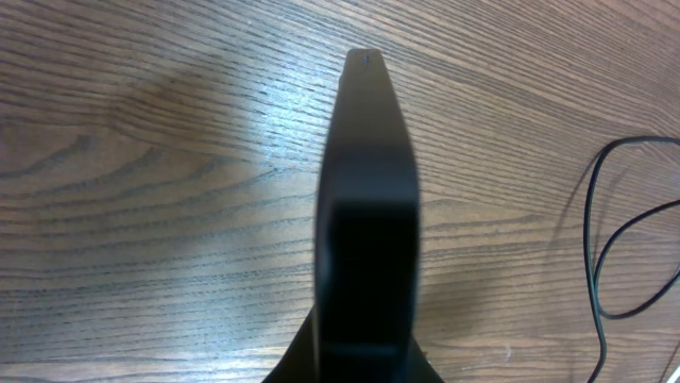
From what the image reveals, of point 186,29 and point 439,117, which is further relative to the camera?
point 439,117

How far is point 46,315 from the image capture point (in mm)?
175

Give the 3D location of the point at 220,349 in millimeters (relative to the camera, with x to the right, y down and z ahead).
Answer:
(-76, 99, 216)

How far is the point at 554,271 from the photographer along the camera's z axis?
0.329 metres

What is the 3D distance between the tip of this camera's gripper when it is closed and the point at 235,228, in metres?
0.124

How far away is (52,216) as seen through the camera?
16.7 centimetres

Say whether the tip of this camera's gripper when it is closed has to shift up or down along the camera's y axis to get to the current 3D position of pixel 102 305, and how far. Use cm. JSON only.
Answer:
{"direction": "down", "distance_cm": 2.8}

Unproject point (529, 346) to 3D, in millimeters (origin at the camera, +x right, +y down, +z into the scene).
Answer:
(188, 154, 341)

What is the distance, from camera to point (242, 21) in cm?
17.9

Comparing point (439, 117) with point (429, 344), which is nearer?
point (429, 344)

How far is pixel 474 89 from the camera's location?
245mm

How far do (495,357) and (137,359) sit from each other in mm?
299

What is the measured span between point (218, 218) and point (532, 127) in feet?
0.808

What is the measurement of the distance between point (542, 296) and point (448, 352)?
32.3 centimetres

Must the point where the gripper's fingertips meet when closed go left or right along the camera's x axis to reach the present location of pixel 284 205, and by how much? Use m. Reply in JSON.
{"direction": "left", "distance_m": 0.034}

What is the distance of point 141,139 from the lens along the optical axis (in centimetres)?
17.4

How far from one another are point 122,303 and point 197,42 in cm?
14.6

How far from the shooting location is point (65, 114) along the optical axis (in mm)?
160

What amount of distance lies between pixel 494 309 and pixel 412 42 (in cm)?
23.8

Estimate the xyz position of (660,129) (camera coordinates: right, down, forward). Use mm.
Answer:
(319, -63, 342)

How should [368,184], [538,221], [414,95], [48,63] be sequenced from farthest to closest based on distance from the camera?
[538,221]
[414,95]
[48,63]
[368,184]

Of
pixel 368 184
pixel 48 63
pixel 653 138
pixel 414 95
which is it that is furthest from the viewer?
pixel 653 138

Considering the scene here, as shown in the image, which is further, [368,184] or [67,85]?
[67,85]

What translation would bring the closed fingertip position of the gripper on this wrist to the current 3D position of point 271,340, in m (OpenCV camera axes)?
(-0.045, 0.065, 0.133)

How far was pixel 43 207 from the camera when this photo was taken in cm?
16.4

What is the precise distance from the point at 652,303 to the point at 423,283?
35.1 cm

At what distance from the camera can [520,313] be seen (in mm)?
323
